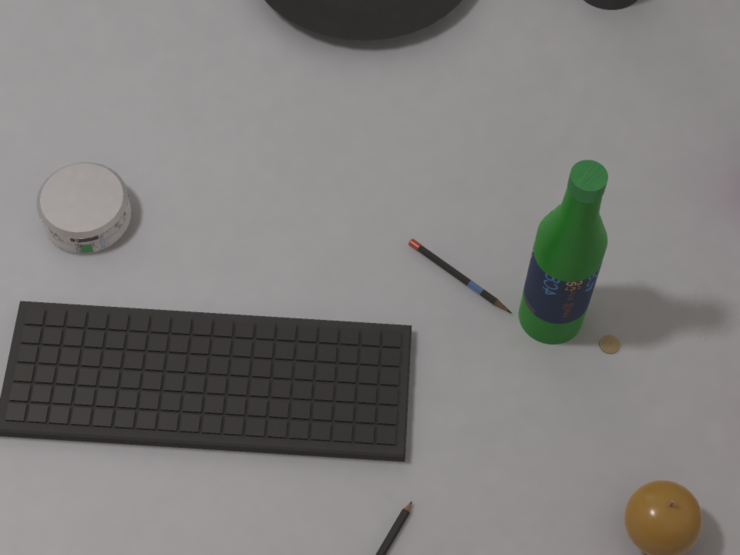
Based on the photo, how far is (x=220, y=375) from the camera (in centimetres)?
129.7

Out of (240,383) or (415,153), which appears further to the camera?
(415,153)

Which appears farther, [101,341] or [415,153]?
[415,153]

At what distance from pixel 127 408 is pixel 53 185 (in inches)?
9.30

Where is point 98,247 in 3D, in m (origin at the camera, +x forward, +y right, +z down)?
(1.365, -0.254, -0.028)

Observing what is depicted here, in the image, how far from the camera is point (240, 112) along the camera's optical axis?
1460 mm

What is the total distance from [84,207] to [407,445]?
373 millimetres

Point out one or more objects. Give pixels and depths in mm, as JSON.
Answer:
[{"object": "bottle", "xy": [566, 259], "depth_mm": 1214}, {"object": "pencil", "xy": [457, 274], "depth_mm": 1364}]

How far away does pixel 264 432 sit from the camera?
4.172 feet

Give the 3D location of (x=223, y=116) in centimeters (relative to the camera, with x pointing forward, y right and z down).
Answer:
(145.8, -14.6, -16.1)

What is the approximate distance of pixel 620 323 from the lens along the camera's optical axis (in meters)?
1.350

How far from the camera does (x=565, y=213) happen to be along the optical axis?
1.186 metres

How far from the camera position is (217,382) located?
4.236 feet

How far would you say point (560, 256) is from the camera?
121.4 cm

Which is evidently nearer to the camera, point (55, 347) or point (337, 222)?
point (55, 347)

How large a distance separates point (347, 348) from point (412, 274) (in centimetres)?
10.7

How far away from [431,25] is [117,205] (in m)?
0.392

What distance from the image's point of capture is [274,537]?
123.8 cm
